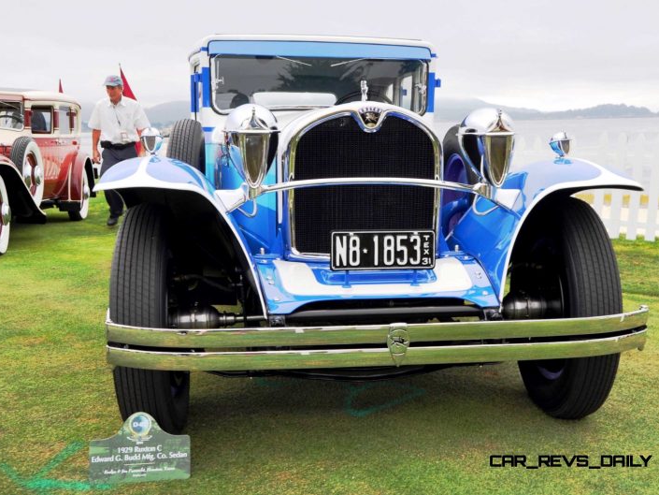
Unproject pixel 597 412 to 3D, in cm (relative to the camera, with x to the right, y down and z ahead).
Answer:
(119, 73, 295)

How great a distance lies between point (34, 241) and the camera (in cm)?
739

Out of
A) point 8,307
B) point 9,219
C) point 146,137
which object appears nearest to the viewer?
point 146,137

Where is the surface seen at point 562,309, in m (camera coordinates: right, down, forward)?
(0.96, 0.26, 2.75)

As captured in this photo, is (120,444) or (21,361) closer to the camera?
(120,444)

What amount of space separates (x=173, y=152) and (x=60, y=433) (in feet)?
5.38

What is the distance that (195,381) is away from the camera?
3.33 meters

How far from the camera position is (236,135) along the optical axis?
2492 mm

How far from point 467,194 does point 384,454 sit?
4.69 ft

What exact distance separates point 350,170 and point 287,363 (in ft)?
2.95

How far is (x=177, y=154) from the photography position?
145 inches

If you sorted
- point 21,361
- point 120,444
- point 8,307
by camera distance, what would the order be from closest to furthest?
1. point 120,444
2. point 21,361
3. point 8,307

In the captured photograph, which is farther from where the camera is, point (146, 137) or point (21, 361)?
point (21, 361)

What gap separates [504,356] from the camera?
2.40 metres

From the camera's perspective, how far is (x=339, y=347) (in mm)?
2423

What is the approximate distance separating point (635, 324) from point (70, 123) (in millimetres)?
8221

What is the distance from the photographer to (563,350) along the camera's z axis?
2412 millimetres

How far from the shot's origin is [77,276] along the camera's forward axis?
18.3 feet

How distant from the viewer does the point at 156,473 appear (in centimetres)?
232

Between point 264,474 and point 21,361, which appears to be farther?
point 21,361

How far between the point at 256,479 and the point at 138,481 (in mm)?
411

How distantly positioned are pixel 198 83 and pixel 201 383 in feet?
6.41

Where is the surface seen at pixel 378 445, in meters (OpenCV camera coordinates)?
(0.19, 0.78, 2.61)
